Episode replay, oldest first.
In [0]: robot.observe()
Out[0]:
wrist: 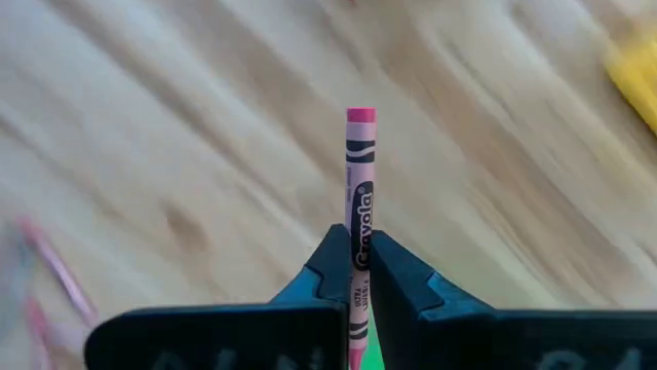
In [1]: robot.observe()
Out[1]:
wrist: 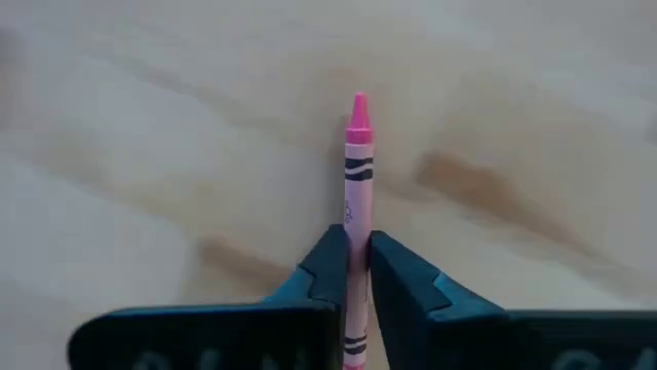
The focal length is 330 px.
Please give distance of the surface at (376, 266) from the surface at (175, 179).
approx 6.4 centimetres
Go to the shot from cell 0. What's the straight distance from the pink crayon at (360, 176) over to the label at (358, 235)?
Close to 1.8 centimetres.
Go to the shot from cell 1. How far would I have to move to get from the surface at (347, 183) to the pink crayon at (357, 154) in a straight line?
That's roughly 0.9 centimetres.
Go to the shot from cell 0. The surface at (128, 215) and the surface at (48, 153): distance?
Best guess: 7.4 centimetres.
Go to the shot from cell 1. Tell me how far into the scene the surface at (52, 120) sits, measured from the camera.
About 9.3 centimetres.
